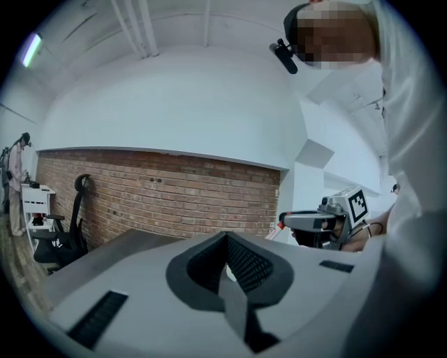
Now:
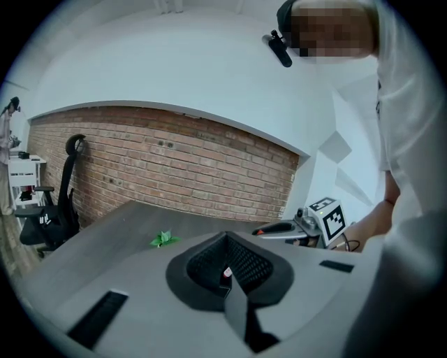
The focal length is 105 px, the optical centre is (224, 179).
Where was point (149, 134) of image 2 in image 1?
[142, 173]
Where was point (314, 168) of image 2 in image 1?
[294, 181]
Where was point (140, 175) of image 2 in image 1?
[138, 207]
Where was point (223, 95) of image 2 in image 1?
[195, 134]
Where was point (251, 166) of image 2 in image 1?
[231, 190]
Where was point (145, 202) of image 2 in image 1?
[143, 230]
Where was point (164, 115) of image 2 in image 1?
[152, 155]
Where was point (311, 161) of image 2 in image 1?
[291, 174]
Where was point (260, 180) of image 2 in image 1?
[242, 201]
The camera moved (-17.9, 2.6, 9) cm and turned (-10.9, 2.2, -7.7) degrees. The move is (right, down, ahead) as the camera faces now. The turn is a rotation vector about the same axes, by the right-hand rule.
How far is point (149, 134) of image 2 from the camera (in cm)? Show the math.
Match in image 1: (142, 173)
Lens distortion: too large to triangulate
Depth by eye ≈ 61.8 cm
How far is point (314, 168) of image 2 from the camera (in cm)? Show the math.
Match in image 1: (294, 181)
Lens distortion: too large to triangulate
Depth by eye ≈ 68.4 cm
